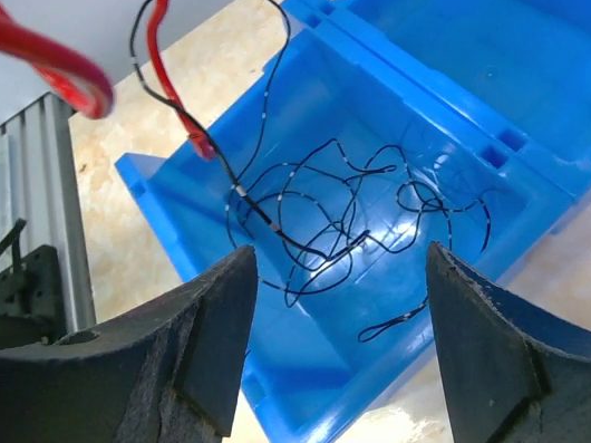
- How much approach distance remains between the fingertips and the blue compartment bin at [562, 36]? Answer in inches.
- 8.2 inches in the pointing direction.
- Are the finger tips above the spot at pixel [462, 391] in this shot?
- Yes.
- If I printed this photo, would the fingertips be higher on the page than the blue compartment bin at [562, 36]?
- No.
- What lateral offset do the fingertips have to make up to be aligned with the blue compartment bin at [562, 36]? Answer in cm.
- From here, 15.5 centimeters to the right.
